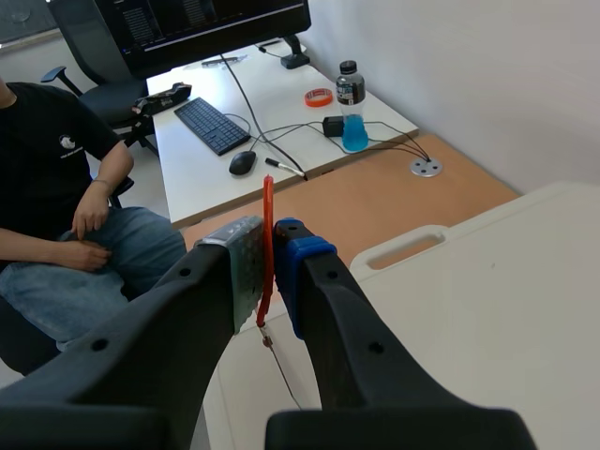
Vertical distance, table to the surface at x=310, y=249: 279 mm
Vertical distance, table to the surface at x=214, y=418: 0 mm
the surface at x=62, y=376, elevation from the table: 307 mm
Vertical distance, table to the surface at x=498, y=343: 0 mm
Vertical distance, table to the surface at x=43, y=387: 308 mm
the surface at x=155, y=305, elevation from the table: 297 mm
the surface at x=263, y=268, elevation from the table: 260 mm
